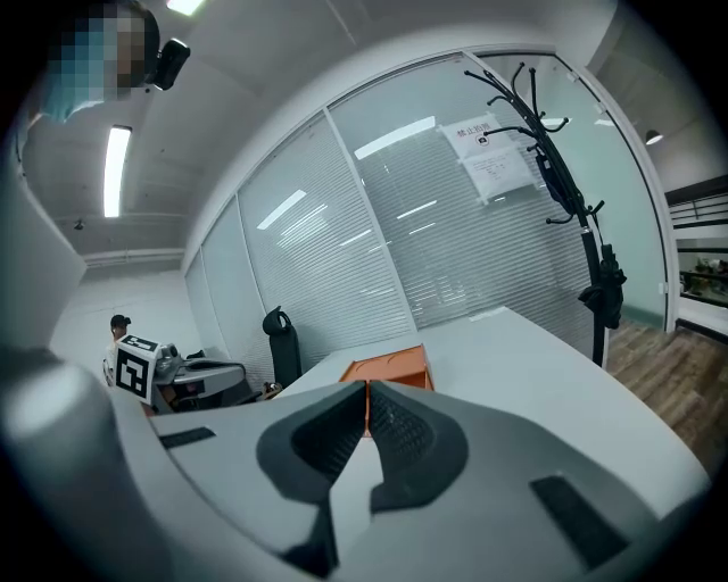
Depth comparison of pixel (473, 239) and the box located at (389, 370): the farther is pixel (473, 239).
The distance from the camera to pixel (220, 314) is 64.4 inches.
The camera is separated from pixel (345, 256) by 37.9 inches.
